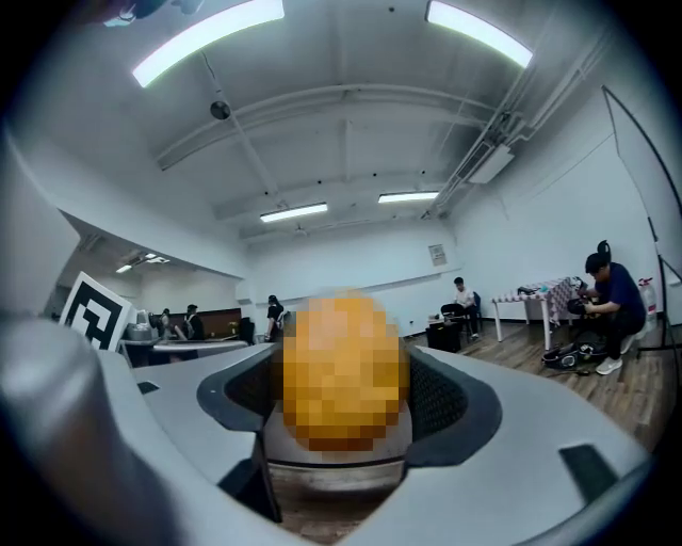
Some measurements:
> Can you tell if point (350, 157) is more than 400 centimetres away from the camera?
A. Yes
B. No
B.
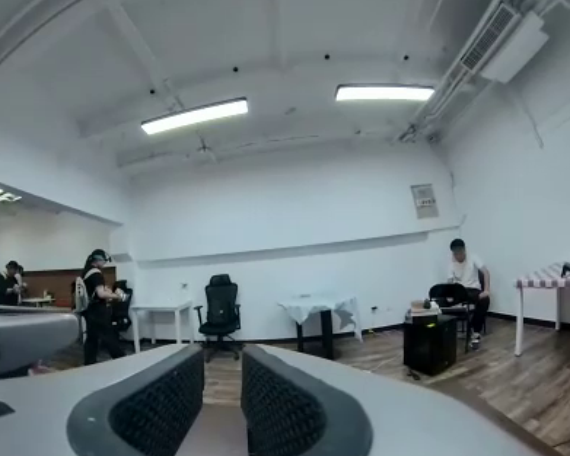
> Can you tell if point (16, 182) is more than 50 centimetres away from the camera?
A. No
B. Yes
B.
